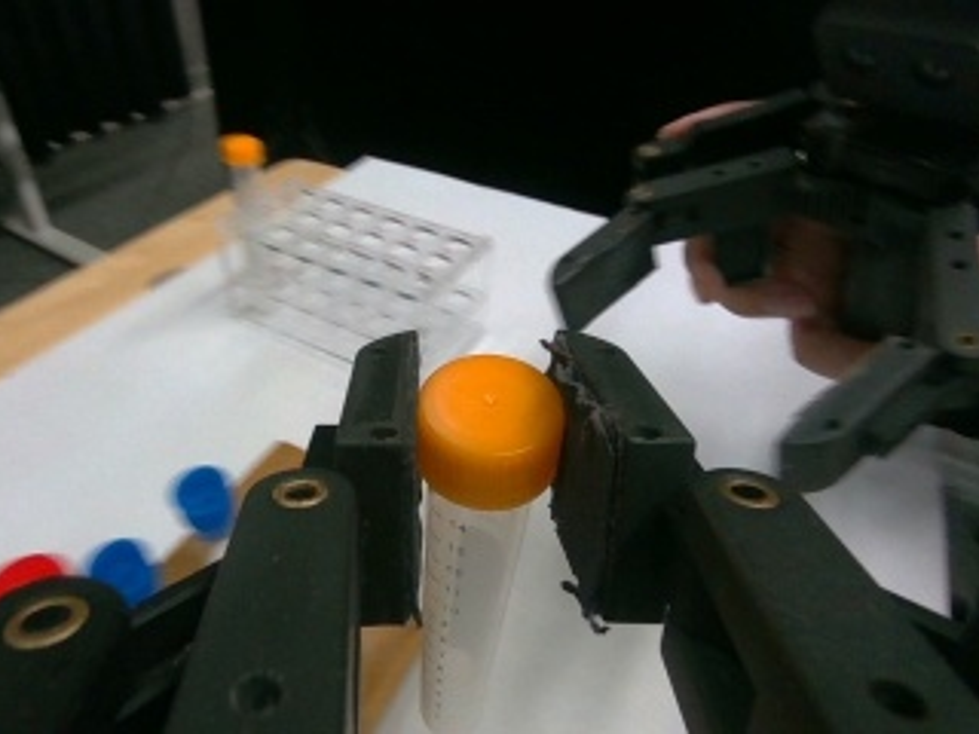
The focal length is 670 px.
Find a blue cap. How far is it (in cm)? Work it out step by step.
Pixel: (203, 493)
Opposite edges: (183, 515), (230, 492)
Apparent size = √((230 - 183)² + (515 - 492)²) = 52 px
Real size ≈ 1.4 cm
Distance from the camera = focal length · real size / apparent size = 670 · 1.4 / 52 = 18.0 cm
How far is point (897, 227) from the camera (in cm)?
18.8
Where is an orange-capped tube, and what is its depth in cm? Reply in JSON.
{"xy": [509, 426], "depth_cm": 8.8}
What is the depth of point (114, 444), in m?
0.362
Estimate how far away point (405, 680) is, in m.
0.265
